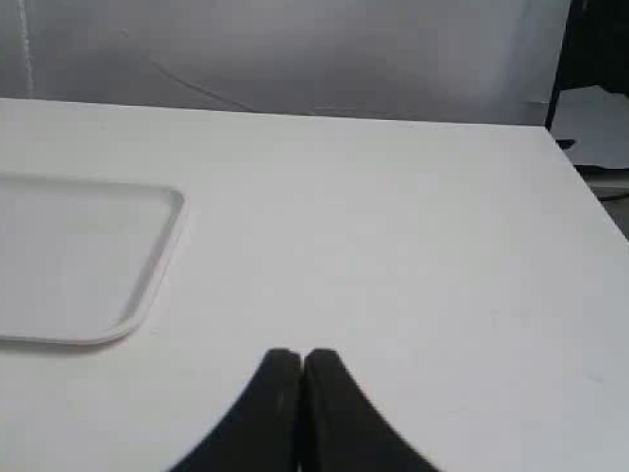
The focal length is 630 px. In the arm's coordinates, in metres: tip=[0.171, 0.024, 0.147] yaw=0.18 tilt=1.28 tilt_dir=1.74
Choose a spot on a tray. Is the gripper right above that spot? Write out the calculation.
Tray: pixel (8, 257)
Spot straight below the gripper: below the picture
Gap right in the picture: about -0.194 m
Gap up in the picture: about 0.286 m
Picture right, in the arm's axes = (cos(yaw), sin(yaw)) = (cos(0.18), sin(0.18)) = (0.984, 0.179)
Picture up, in the arm's axes = (-sin(yaw), cos(yaw)) = (-0.179, 0.984)
Move = gap right * picture right + gap up * picture up = -0.194 * (0.984, 0.179) + 0.286 * (-0.179, 0.984) = (-0.242, 0.247) m
Target = tip + move = (0.171, 0.024) + (-0.242, 0.247) = (-0.071, 0.271) m
Length of the move = sqrt((-0.242)^2 + 0.247^2) = 0.346 m
Lined up (within 0.02 m)? 0.346 >= 0.02, so no
